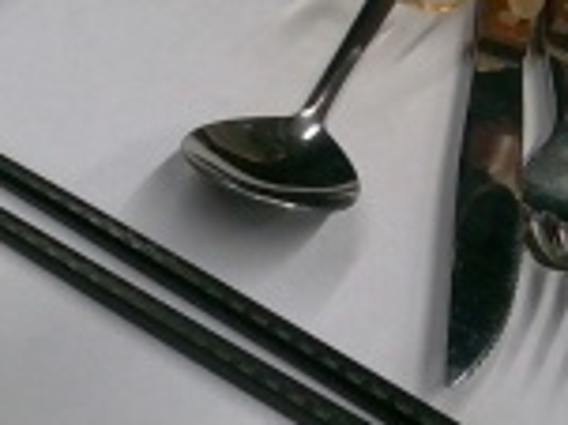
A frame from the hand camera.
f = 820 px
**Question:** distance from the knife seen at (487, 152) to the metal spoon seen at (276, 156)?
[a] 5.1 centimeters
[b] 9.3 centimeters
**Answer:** a

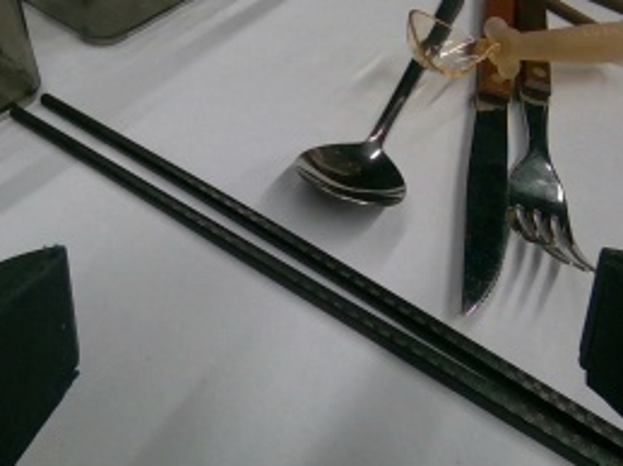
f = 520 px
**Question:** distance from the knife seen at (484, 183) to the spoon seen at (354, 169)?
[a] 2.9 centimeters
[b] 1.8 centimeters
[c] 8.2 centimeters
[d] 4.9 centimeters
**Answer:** d

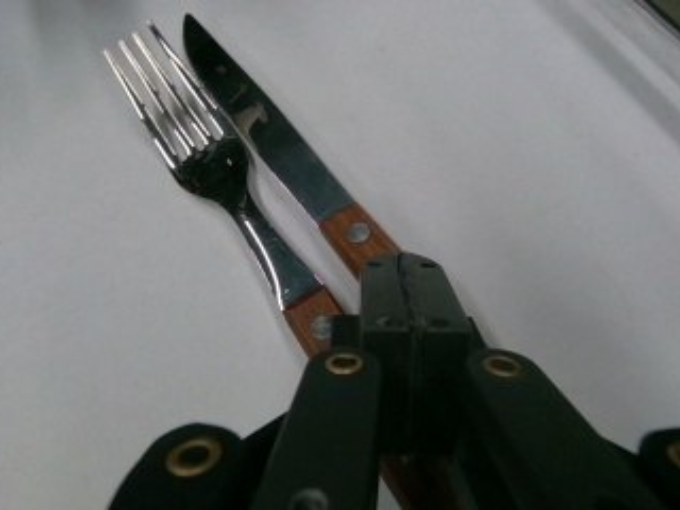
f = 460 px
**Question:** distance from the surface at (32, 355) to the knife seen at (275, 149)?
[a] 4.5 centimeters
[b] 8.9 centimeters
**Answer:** b

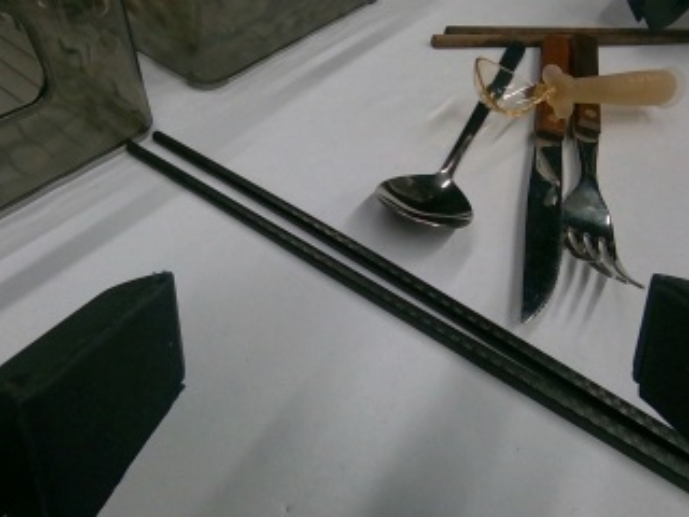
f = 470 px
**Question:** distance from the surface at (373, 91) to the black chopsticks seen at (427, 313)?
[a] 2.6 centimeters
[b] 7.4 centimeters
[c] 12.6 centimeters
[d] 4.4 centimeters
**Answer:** c

